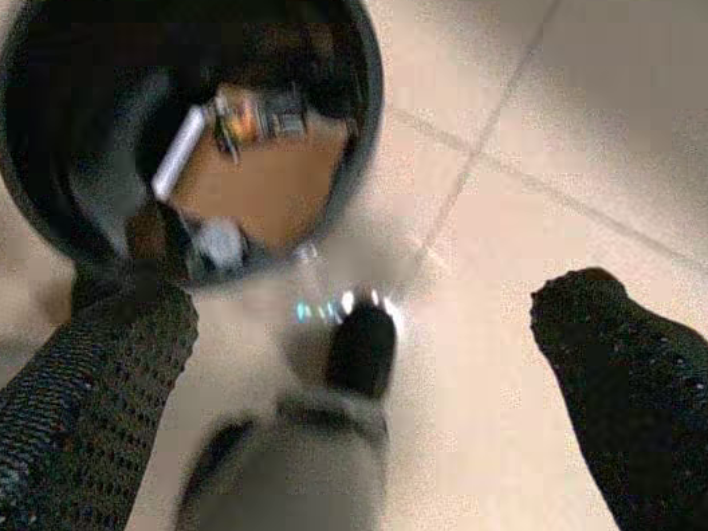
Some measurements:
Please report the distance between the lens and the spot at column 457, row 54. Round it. around 58cm
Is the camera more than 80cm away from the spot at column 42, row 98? nope
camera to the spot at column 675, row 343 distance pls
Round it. around 7cm
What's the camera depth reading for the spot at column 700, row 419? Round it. around 6cm
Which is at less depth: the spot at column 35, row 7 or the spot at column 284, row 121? the spot at column 35, row 7
